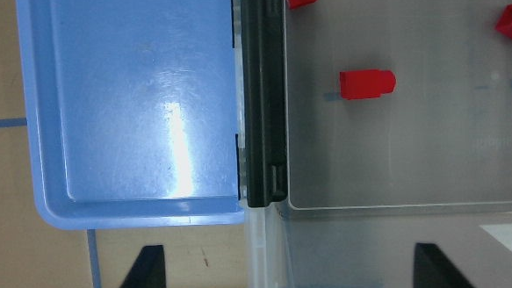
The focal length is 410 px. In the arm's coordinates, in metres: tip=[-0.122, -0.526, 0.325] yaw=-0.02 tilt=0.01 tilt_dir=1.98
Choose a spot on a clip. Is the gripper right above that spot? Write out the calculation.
Clip: pixel (263, 87)
Where the gripper would land: (277, 154)
Error right in the image ≈ -0.010 m
Error up in the image ≈ 0.054 m
Image right, in the arm's axes = (cos(yaw), sin(yaw)) = (cos(-0.02), sin(-0.02)) = (1.000, -0.020)
Image up, in the arm's axes = (-sin(yaw), cos(yaw)) = (0.020, 1.000)
Move = error right × image right + error up × image up = -0.010 × (1.000, -0.020) + 0.054 × (0.020, 1.000) = (-0.009, 0.054) m
Target = tip + move = (-0.122, -0.526) + (-0.009, 0.054) = (-0.131, -0.472) m
Length of the move = √((-0.009)² + 0.054²) = 0.055 m
Lined up (within 0.02 m)? 0.055 ≥ 0.02, so no
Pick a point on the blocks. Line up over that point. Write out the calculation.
Blocks: pixel (368, 83)
Where the gripper would land: (277, 154)
Error right in the image ≈ 0.106 m
Error up in the image ≈ 0.048 m
Image right, in the arm's axes = (cos(yaw), sin(yaw)) = (cos(-0.02), sin(-0.02)) = (1.000, -0.020)
Image up, in the arm's axes = (-sin(yaw), cos(yaw)) = (0.020, 1.000)
Move = error right × image right + error up × image up = 0.106 × (1.000, -0.020) + 0.048 × (0.020, 1.000) = (0.107, 0.046) m
Target = tip + move = (-0.122, -0.526) + (0.107, 0.046) = (-0.015, -0.480) m
Length of the move = √(0.107² + 0.046²) = 0.116 m
Lined up already (within 0.02 m)? 0.116 ≥ 0.02, so no
